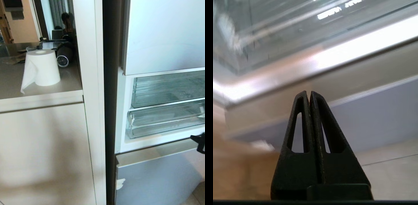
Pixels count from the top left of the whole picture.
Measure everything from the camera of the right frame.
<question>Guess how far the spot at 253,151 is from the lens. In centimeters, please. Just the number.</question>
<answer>87.3</answer>
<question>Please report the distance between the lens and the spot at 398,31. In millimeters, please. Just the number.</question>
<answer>304</answer>
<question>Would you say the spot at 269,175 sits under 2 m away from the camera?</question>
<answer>Yep</answer>
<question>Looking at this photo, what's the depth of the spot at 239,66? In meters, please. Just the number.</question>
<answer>0.306</answer>
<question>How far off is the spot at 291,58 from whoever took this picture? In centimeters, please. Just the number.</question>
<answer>31.2</answer>
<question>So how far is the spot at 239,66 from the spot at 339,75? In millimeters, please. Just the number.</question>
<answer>177</answer>
